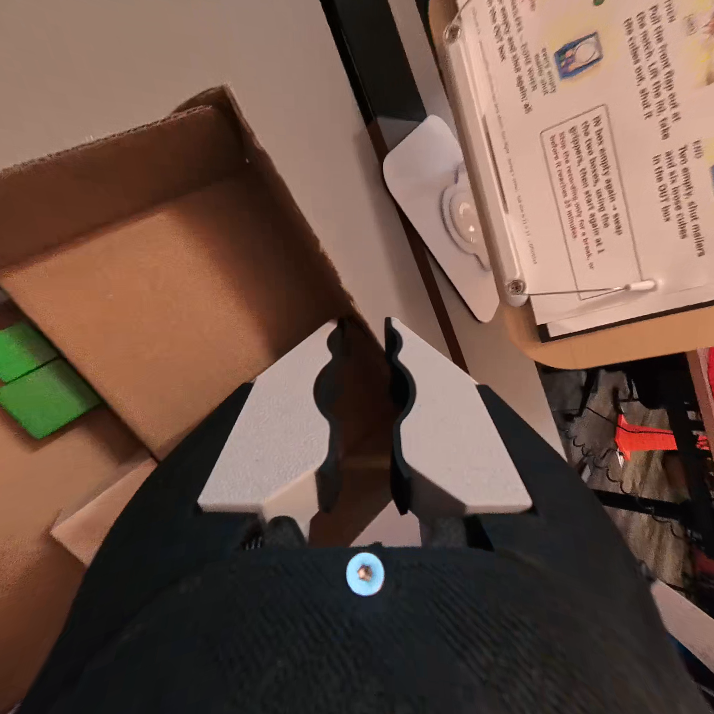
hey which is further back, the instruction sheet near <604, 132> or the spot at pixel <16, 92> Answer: the instruction sheet near <604, 132>
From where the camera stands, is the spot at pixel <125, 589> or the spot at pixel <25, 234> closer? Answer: the spot at pixel <125, 589>
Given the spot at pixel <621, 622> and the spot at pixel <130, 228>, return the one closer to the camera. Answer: the spot at pixel <621, 622>
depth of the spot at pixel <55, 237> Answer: ~11.3 centimetres
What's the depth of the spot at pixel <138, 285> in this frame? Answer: ~12.9 centimetres
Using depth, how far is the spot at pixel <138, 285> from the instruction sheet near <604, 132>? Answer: ~29.8 centimetres
